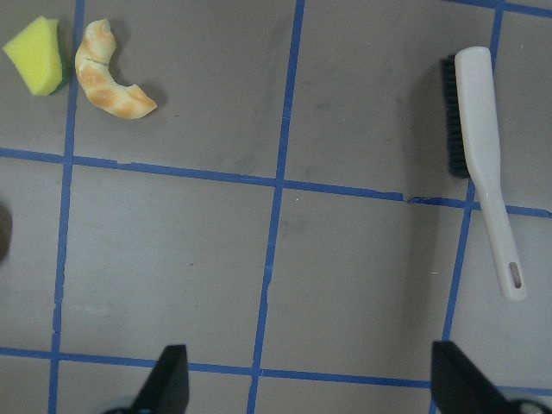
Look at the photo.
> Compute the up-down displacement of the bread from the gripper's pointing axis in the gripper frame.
up 17.3 centimeters
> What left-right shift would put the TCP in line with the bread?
left 20.0 centimeters
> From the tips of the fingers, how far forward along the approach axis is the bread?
29.5 centimeters
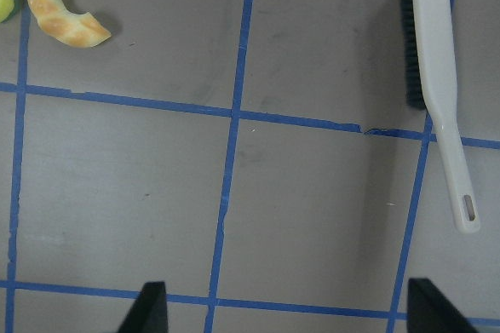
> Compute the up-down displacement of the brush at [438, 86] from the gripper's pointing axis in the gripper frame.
up 9.8 centimeters
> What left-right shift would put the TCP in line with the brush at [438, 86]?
right 18.6 centimeters
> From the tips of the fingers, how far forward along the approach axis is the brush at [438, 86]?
27.9 centimeters
